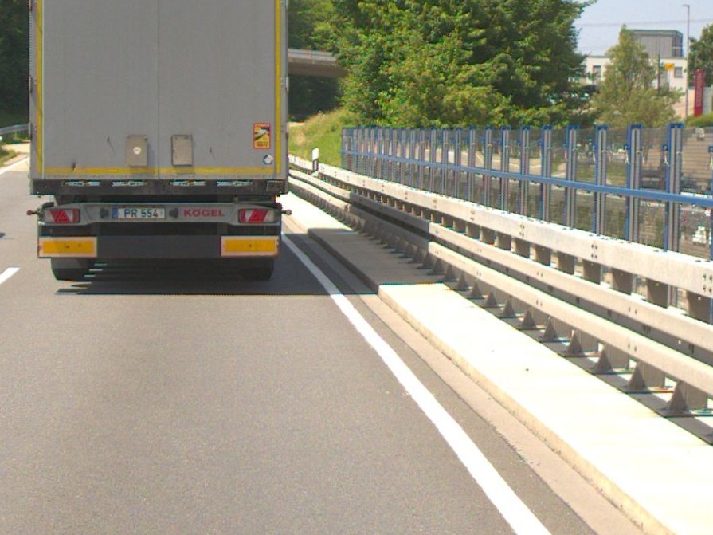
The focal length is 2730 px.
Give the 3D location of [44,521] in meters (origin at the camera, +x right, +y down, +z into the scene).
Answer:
(-1.28, 1.03, 11.16)

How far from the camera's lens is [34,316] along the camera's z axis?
23.1 m

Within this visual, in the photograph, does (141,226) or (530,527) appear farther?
(141,226)

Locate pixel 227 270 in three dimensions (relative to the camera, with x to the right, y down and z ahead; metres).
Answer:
(-1.42, 0.03, 30.13)

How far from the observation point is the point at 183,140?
26165 mm

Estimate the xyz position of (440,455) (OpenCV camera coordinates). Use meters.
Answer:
(0.41, 0.92, 13.51)

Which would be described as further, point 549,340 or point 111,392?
point 549,340

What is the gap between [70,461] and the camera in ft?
43.5

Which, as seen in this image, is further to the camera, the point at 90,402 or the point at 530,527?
the point at 90,402

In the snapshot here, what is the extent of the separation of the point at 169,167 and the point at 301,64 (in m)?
1.60

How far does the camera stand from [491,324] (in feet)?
70.3

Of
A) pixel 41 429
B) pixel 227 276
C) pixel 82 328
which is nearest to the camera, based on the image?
pixel 41 429

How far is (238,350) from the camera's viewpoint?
19811mm

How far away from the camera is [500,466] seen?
13.1 metres

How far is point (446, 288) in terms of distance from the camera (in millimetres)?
25895

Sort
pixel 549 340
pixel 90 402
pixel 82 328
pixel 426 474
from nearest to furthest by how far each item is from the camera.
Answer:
pixel 426 474 → pixel 90 402 → pixel 549 340 → pixel 82 328

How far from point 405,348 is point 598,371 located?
2.93 meters

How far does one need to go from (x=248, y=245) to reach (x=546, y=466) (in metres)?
13.1

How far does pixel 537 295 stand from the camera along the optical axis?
73.9 feet

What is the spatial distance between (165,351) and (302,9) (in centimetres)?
721

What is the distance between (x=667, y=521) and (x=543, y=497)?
135cm

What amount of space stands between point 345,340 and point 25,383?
13.0 ft

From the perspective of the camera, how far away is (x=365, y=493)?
12.2 metres
